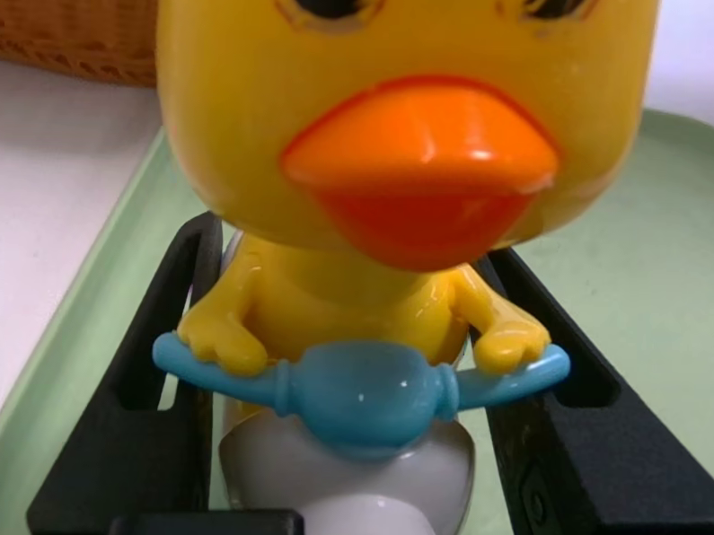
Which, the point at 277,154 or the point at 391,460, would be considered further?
the point at 391,460

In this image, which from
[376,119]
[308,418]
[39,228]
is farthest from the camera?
[39,228]

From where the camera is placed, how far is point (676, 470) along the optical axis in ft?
0.268

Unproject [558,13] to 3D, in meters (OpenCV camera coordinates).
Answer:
(0.021, -0.027, 0.062)

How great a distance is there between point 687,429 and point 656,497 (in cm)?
13.2

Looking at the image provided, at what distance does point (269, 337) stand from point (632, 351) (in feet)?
0.497

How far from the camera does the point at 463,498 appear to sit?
0.325 ft

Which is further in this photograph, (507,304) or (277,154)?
(507,304)

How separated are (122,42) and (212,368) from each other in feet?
0.621

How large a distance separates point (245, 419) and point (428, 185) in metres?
0.057

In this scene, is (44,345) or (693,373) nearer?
(44,345)

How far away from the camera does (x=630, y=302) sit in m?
0.224

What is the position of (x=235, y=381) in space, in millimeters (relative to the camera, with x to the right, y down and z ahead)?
(-19, 18, 89)

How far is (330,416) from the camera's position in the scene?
0.283ft

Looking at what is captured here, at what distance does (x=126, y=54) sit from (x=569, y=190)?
0.706 ft

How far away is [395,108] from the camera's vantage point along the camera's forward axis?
0.209 feet

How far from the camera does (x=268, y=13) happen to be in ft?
0.200

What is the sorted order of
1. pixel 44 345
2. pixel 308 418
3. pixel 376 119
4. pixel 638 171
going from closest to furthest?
pixel 376 119, pixel 308 418, pixel 44 345, pixel 638 171

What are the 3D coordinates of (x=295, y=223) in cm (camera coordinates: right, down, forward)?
(-0.8, -0.6, 7.5)

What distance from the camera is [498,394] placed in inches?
3.68

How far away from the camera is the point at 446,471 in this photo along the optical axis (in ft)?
0.312

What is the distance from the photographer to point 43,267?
17.9 centimetres

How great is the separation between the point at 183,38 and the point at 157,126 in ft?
0.607
